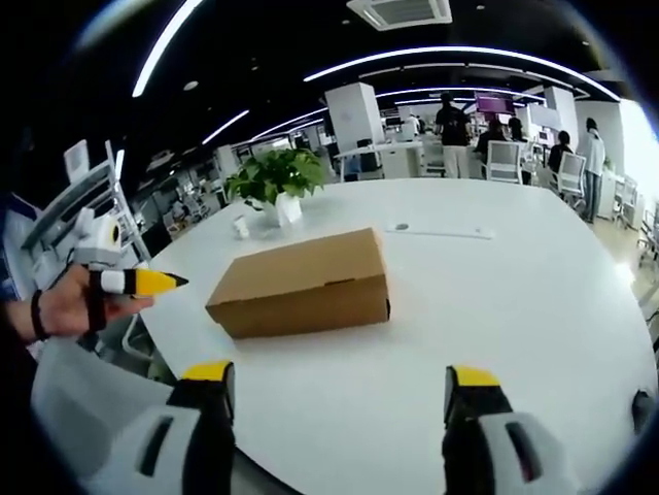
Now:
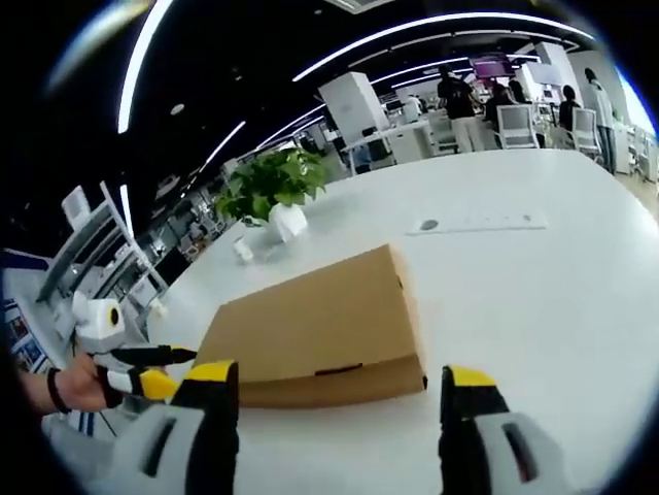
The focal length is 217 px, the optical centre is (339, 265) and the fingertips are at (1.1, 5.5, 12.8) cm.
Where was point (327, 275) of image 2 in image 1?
[322, 243]
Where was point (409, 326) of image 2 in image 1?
[380, 265]
